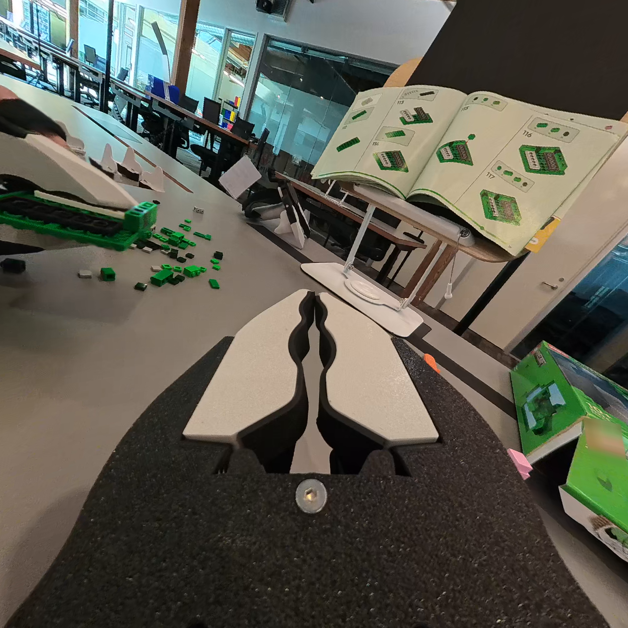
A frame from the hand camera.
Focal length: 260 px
Depth of pixel (112, 276) from the viewer, in cm?
Answer: About 23.8cm.
How far away does the grey table at (102, 356) sit from the point where this was shot, in cm?
Answer: About 17.4cm.
Between pixel (318, 0) and the white stand at (367, 292), which is nearer the lens?
Answer: The white stand at (367, 292).
Going by depth from the camera, is the open instruction booklet at (458, 149) the nearer one relative to pixel (166, 68)?
Answer: Yes.
Depth check: is pixel (84, 18) in front of pixel (511, 180) from the camera's point of view?
Answer: No.
In this picture, how far from the camera is pixel (297, 78), in cm?
Answer: About 447.7cm.
please estimate depth for pixel (108, 302)
Answer in cm.
Answer: About 21.6cm.
